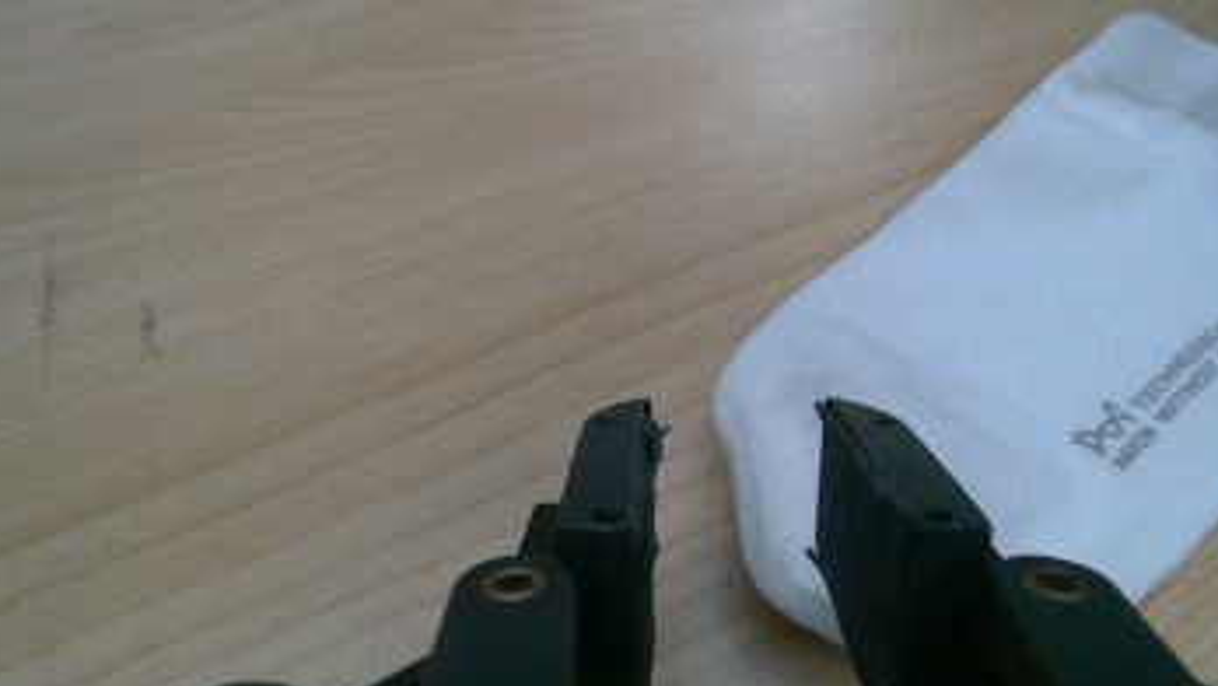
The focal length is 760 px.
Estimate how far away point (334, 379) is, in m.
0.152
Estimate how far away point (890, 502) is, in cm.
7.7
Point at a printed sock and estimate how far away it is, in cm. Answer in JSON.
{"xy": [1037, 351], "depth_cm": 14.4}
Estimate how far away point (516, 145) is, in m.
0.182
